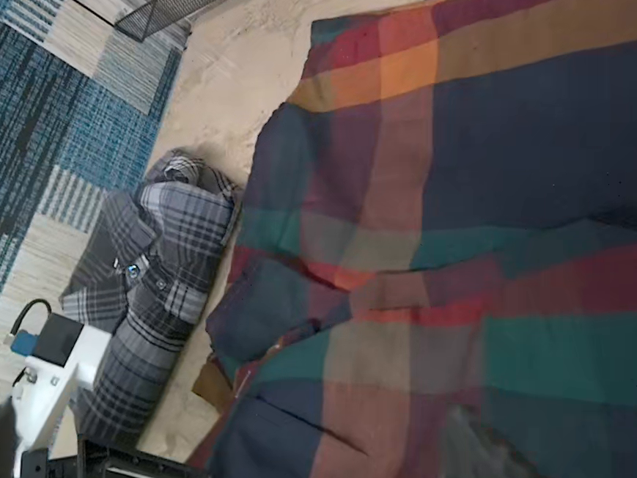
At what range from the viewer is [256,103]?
1.811 feet

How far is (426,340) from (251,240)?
0.18 meters

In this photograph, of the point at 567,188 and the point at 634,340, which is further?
the point at 567,188

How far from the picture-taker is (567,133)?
0.31 m

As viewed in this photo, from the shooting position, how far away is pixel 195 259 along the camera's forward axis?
1.513ft

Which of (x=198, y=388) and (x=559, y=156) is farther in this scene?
(x=198, y=388)

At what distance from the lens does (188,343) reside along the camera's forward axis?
0.49 m

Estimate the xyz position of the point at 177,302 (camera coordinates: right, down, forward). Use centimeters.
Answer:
(-13.5, 5.5, 46.1)

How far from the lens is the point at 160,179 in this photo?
1.707 ft

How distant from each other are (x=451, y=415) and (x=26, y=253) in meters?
0.67

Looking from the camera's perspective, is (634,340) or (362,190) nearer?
(634,340)

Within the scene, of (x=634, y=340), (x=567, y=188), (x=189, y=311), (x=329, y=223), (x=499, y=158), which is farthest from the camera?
(x=189, y=311)

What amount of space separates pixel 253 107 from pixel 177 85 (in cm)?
22.2

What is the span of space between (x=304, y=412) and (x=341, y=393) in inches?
1.08

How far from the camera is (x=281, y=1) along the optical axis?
59.3 cm

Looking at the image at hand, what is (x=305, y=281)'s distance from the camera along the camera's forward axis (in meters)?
0.38

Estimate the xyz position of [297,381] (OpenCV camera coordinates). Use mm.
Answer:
(-17, 87, 350)

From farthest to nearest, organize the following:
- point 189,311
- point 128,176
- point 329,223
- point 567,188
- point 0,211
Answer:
point 128,176 → point 0,211 → point 189,311 → point 329,223 → point 567,188

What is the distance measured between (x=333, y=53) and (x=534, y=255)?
24.6 centimetres

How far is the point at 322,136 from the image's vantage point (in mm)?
440

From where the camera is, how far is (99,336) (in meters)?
0.32

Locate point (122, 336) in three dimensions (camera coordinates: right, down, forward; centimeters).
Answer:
(-19.5, 8.9, 47.8)

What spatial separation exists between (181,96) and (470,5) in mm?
449
